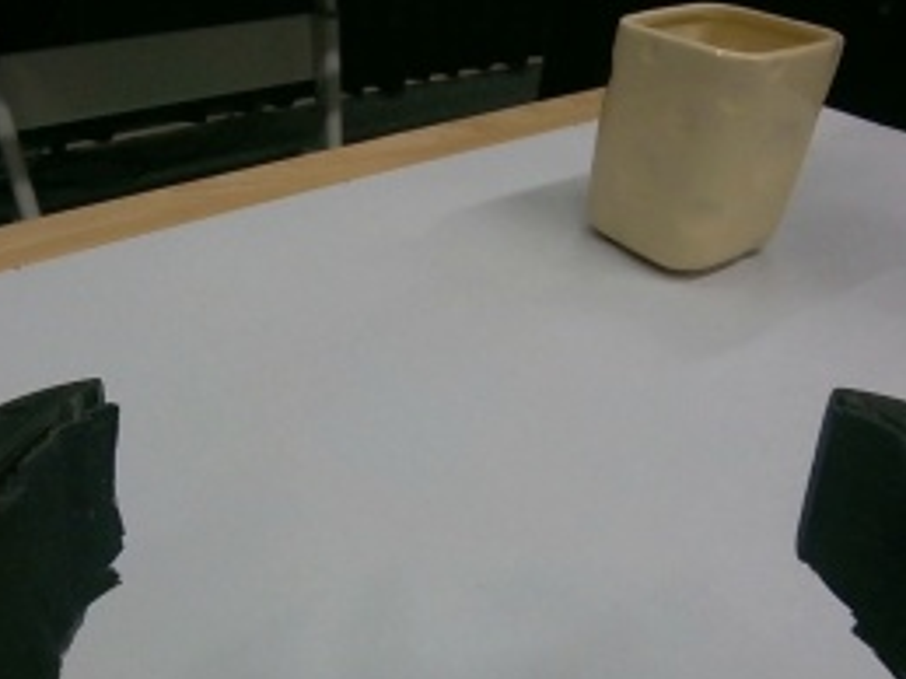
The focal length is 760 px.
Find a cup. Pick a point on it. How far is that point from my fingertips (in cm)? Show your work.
Where the fingertips would meet: at (453, 443), depth ≈ 11.4 cm
Cup: at (725, 68), depth ≈ 32.5 cm
Forward = object depth − fingertip depth = 32.5 − 11.4 = 21.1 cm
Right of the fingertips ≈ 13.6 cm
Down from the fingertips ≈ -14.7 cm
Straight-line distance = √(forward² + right² + down²) = √(21.1² + 13.6² + (-14.7)²) = 29.1 cm
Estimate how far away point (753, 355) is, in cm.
34.2
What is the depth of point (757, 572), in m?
0.247
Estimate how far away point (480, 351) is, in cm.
34.0
